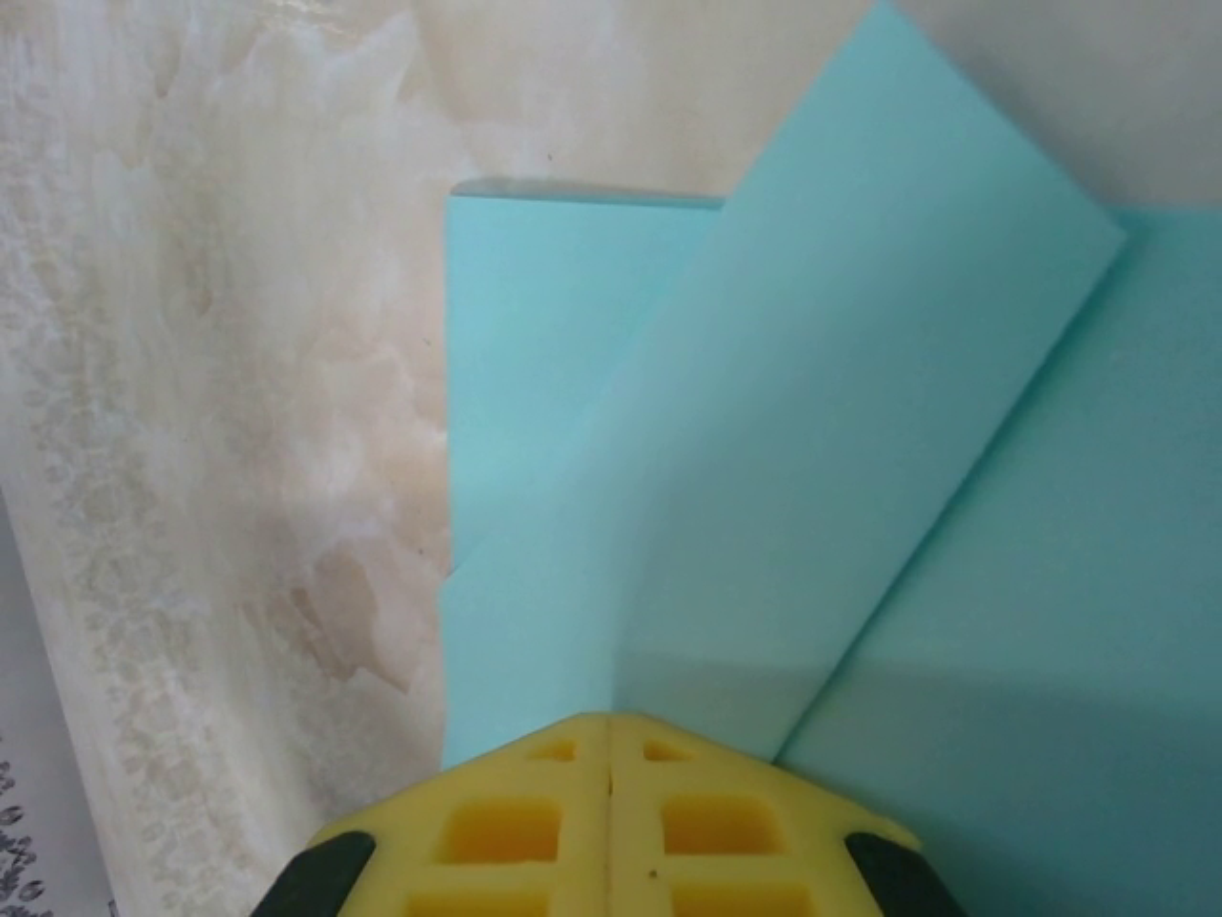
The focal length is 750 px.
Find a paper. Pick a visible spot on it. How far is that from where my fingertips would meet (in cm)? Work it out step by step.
Where the fingertips would meet: pixel (616, 750), depth ≈ 9.3 cm
Paper: pixel (888, 276), depth ≈ 5.8 cm
Forward = object depth - fingertip depth = 5.8 - 9.3 = -3.5 cm
Right of the fingertips ≈ 2.1 cm
Down from the fingertips ≈ -5.0 cm
Distance = √(forward² + right² + down²) = √((-3.5)² + 2.1² + (-5.0)²) = 6.5 cm
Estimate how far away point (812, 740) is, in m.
0.072
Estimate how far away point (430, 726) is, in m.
0.127
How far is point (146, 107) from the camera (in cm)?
16.2
